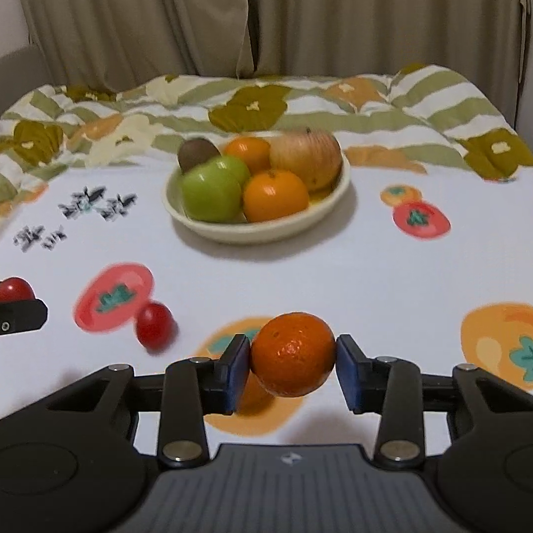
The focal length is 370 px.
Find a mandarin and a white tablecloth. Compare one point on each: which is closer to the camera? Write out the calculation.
Mandarin: at (294, 359), depth ≈ 13.0 cm
White tablecloth: at (383, 273), depth ≈ 30.9 cm
Depths: 13.0 < 30.9
Closer to the camera: mandarin
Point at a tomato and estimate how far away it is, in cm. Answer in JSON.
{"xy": [14, 290], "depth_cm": 17.7}
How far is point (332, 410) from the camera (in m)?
0.223
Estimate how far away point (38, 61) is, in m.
1.291
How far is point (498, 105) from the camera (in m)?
1.222
